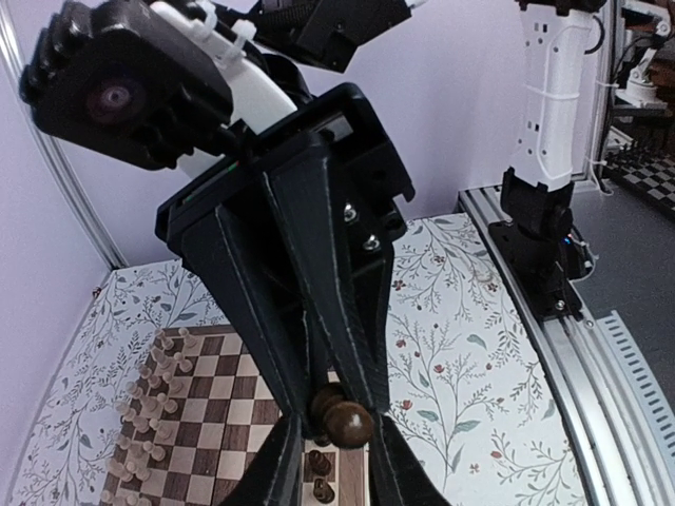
To get my fingers lined up with the pawn near 184,364, which way and how far do I move sideways (cm)?
Left 18.5 centimetres
Could you work out how far sideways the hand must move to line up with the board near 222,424 (cm)?
Left 12.0 centimetres
Robot self-check: advance 10 centimetres in gripper direction; still short of the pawn near 184,364?
Yep
Gripper-to-small round brown knob near 348,422 alignment offset, please. Report lengths in cm.
Right 0.3 centimetres; up 1.1 centimetres
What depth would a depth sensor at the camera report for the small round brown knob near 348,422 (cm)?
8.4 centimetres
Along the line the hand is pointing, how far ahead of the fingertips does the board near 222,424 lie (cm)?
16.1 centimetres
